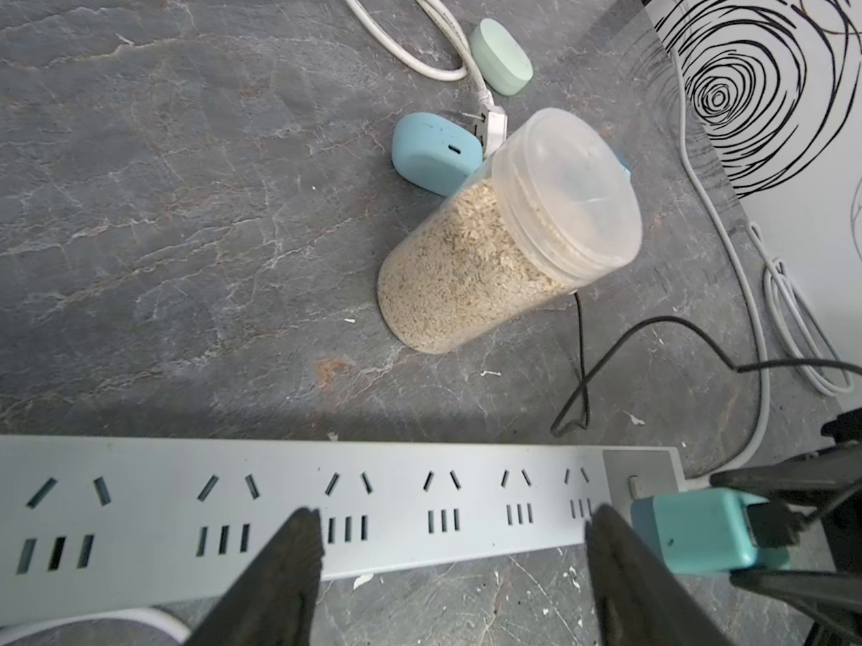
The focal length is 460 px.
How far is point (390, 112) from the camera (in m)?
0.308
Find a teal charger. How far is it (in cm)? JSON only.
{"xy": [435, 147], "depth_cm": 26.6}
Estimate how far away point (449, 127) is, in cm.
27.2
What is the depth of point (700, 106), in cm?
72.4
